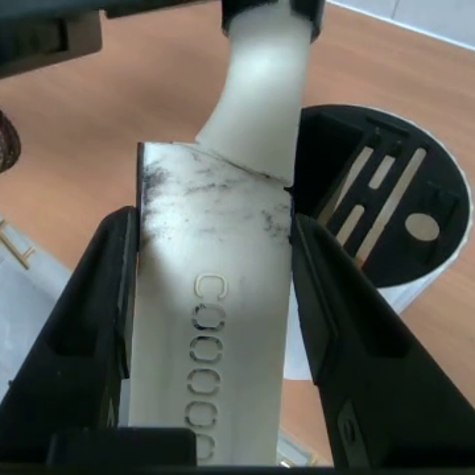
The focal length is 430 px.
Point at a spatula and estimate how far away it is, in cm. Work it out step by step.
Location: (217, 304)
Endpoints: (140, 220), (289, 235)
Apparent size = sqrt((289 - 140)^2 + (235 - 220)^2) = 150 px
True size: about 4.4 cm
Depth = focal length * true size / apparent size = 430 * 4.4 / 150 = 12.6 cm
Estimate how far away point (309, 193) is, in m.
0.296
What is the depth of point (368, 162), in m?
0.283
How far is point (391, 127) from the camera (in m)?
0.287
